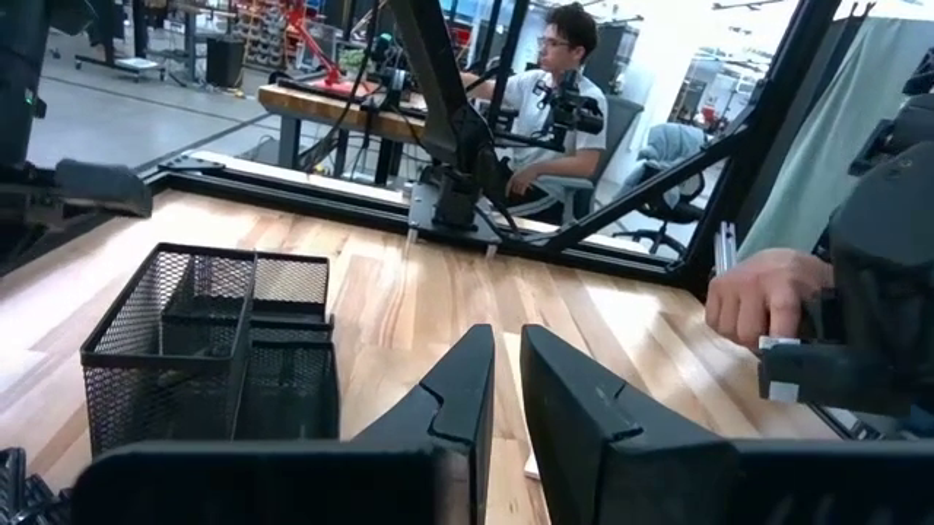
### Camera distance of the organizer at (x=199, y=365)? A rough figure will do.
~0.20 metres

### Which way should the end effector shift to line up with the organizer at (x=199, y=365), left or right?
left

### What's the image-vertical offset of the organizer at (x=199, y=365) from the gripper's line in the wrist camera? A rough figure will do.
down by 0.06 metres

